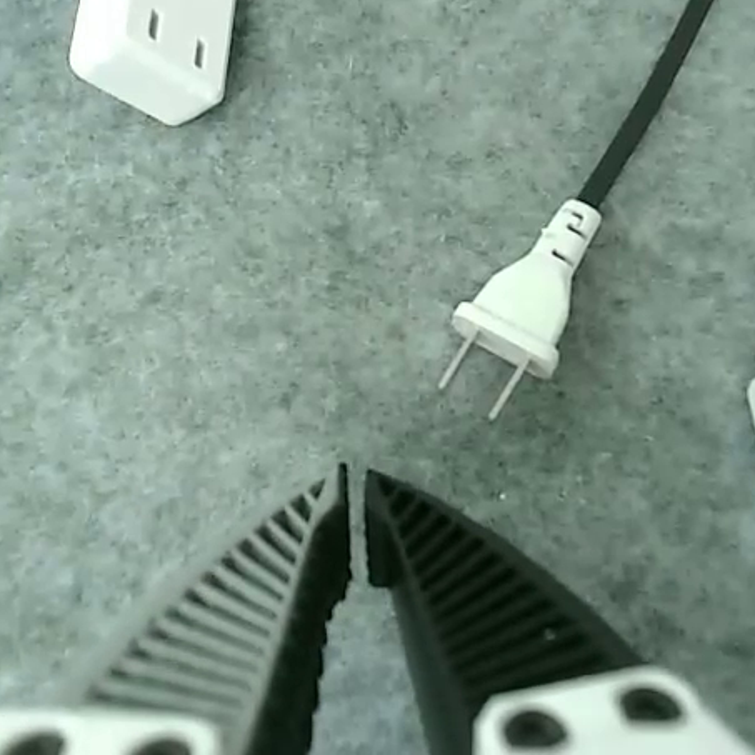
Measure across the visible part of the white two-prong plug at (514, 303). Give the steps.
True span ≈ 1.8 cm
Endpoints: (480, 293), (566, 319)
Span in the image = √((566 − 480)² + (319 − 293)²) = 90 px
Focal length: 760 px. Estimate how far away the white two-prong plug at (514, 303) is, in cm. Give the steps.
Distance from the camera = focal length × true span ÷ span in the image = 760 × 1.8 ÷ 90 = 15.2 cm
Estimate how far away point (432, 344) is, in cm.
15.9
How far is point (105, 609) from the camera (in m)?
0.15
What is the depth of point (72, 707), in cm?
7.3
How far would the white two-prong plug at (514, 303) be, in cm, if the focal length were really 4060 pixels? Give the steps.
Distance from the camera = focal length × true span ÷ span in the image = 4060 × 1.8 ÷ 90 = 81.2 cm
